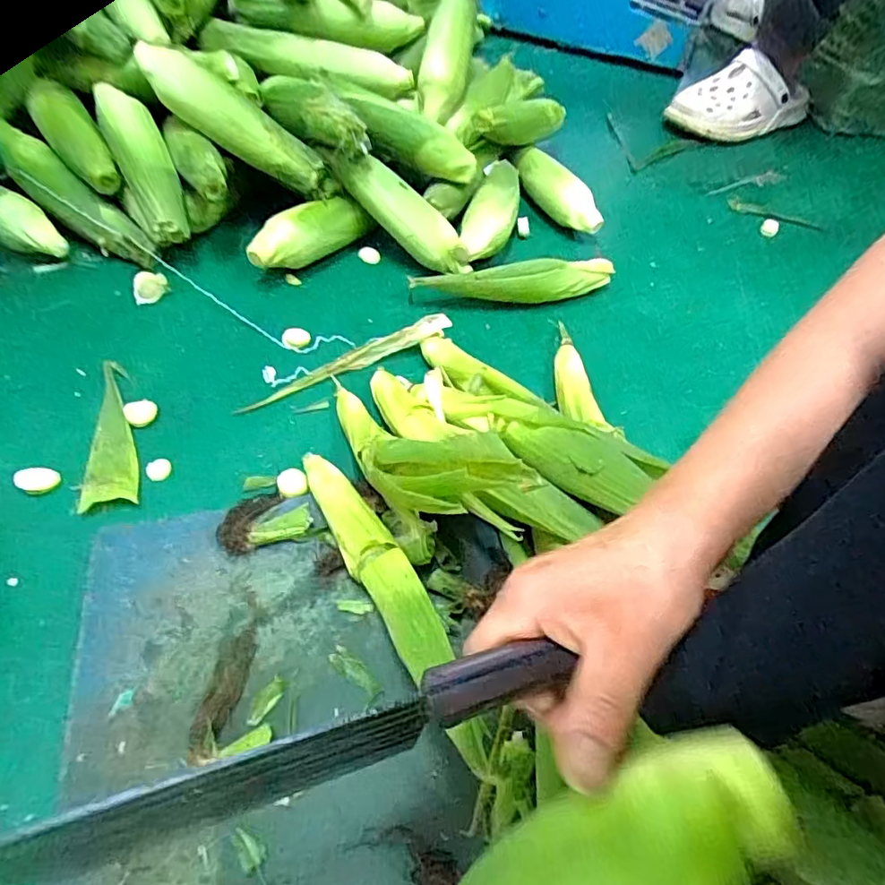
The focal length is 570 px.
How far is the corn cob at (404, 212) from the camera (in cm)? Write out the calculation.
Endpoints: (336, 151), (458, 272)
Physical span ≈ 20.2 cm
Apparent span = sqrt((458 - 336)^2 + (272 - 151)^2) = 172 px
Depth = focal length * physical span / apparent span = 570 * 20.2 / 172 = 66.9 cm
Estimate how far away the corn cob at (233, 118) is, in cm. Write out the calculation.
Endpoints: (134, 53), (333, 188)
Physical span ≈ 27.2 cm
Apparent span = sqrt((333 - 134)^2 + (188 - 53)^2) = 240 px
Depth = focal length * physical span / apparent span = 570 * 27.2 / 240 = 64.6 cm
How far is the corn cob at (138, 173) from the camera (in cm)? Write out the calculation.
Endpoints: (108, 83), (173, 245)
Physical span ≈ 19.3 cm
Apparent span = sqrt((173 - 108)^2 + (245 - 83)^2) = 175 px
Depth = focal length * physical span / apparent span = 570 * 19.3 / 175 = 62.9 cm
